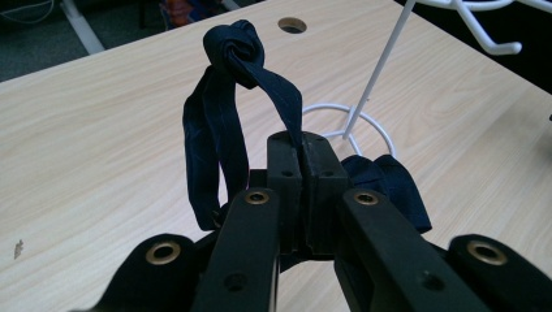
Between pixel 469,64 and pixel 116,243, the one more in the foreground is pixel 116,243.
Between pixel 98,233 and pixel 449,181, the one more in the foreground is pixel 98,233.
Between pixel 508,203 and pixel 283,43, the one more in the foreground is pixel 508,203.
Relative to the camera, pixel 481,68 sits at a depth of 48 centimetres.
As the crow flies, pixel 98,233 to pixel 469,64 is 59 centimetres.
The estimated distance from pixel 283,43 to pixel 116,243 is 36 centimetres.
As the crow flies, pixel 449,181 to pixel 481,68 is 27 centimetres.
